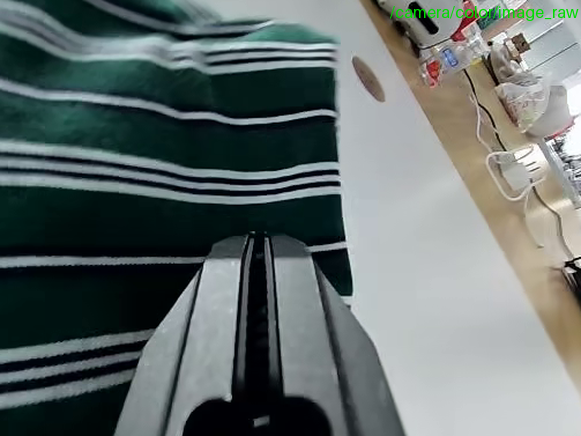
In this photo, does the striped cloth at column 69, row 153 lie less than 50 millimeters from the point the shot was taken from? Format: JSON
{"answer": false}
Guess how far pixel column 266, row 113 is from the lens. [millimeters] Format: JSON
{"answer_mm": 129}
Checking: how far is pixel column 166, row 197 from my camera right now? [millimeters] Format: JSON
{"answer_mm": 97}
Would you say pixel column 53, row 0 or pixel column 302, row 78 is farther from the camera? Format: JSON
{"answer": "pixel column 302, row 78"}
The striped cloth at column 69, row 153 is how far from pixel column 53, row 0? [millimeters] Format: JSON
{"answer_mm": 52}
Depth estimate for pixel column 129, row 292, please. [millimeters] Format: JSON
{"answer_mm": 83}
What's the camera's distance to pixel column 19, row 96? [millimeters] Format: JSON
{"answer_mm": 82}
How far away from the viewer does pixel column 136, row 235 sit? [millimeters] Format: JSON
{"answer_mm": 88}
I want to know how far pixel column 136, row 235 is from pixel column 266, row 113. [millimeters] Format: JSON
{"answer_mm": 67}
